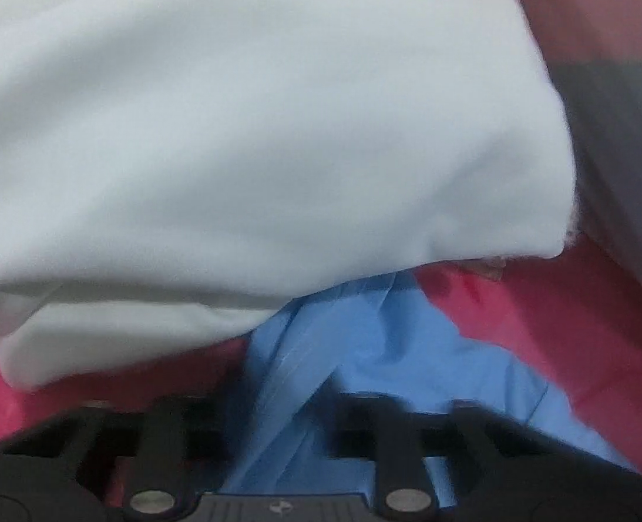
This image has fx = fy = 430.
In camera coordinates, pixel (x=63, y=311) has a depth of 4.8 inches.
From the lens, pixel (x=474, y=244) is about 5.5 inches away.
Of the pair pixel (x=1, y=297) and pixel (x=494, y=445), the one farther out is pixel (x=1, y=297).
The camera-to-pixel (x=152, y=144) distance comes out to 3.9 inches.
